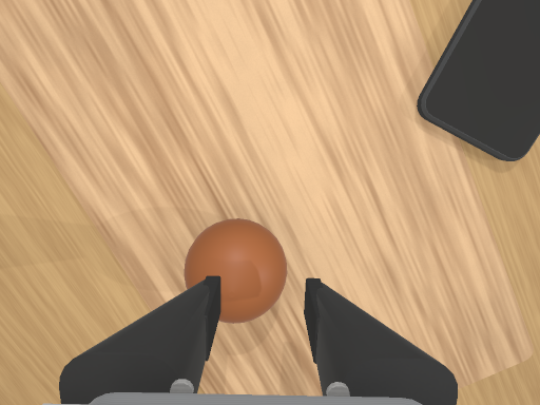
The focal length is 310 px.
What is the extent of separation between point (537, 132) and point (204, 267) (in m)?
0.204

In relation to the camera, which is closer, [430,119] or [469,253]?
[430,119]

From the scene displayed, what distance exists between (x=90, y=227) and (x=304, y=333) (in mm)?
158

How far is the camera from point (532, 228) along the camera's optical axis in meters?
0.207

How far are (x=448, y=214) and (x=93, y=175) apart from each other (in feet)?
0.735

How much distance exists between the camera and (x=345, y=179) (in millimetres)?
196

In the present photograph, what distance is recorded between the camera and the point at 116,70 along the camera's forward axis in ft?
0.586

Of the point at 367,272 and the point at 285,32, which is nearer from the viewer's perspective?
the point at 285,32

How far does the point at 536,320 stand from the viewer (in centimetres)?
22.2

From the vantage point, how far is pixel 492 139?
18.4 centimetres

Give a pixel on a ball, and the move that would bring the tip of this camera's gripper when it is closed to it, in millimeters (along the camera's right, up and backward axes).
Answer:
(238, 267), offset (-12, 9, -14)

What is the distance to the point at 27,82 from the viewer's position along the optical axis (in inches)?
7.05

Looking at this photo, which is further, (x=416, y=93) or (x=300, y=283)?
(x=300, y=283)

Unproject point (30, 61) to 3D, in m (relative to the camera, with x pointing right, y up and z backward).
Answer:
(-0.135, 0.079, -0.177)

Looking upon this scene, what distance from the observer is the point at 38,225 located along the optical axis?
198mm

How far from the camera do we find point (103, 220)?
0.648 ft

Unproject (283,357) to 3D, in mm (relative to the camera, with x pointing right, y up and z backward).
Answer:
(9, -109, -222)

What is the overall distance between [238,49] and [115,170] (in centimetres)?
10.3
